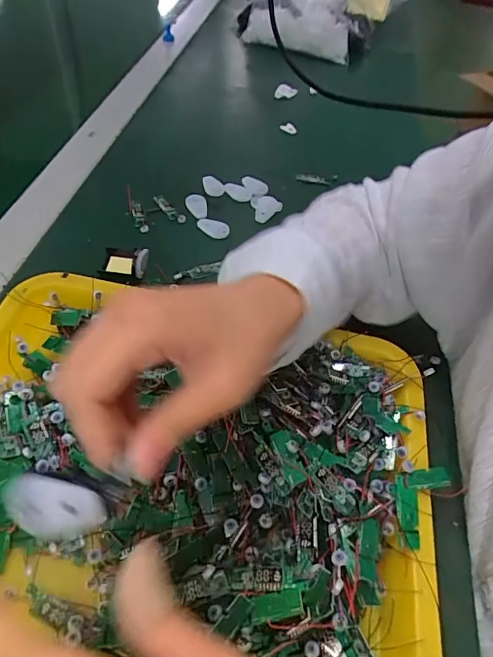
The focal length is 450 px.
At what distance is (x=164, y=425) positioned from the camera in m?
0.185

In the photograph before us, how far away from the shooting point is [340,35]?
0.760 m

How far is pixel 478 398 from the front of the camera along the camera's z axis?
0.953ft

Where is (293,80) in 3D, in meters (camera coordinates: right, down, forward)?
(0.073, -0.387, 0.701)

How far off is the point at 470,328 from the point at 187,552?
0.798ft

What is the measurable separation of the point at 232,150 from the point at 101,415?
2.273ft

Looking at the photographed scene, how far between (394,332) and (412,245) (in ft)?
0.339

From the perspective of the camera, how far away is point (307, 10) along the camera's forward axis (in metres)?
0.742

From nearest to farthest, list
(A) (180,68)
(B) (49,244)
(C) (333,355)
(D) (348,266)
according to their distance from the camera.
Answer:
1. (D) (348,266)
2. (C) (333,355)
3. (B) (49,244)
4. (A) (180,68)

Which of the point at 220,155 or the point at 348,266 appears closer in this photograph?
the point at 348,266

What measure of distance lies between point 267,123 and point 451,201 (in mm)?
526

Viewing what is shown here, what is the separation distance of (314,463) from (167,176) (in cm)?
59.6

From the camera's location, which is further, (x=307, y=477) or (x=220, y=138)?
(x=220, y=138)

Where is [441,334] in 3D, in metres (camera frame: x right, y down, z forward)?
(0.154, 0.005, 0.356)

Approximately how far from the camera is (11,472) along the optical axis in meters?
0.287

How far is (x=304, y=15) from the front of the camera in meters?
0.743

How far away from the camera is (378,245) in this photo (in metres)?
0.318

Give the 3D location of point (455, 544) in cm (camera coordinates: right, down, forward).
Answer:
(13.6, 14.1, 29.3)

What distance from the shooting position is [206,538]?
269mm

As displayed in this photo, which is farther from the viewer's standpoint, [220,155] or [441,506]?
[220,155]

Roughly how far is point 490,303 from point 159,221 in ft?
1.065

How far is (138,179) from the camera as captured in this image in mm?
697

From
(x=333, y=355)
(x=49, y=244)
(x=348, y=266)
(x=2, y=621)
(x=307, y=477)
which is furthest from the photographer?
(x=49, y=244)
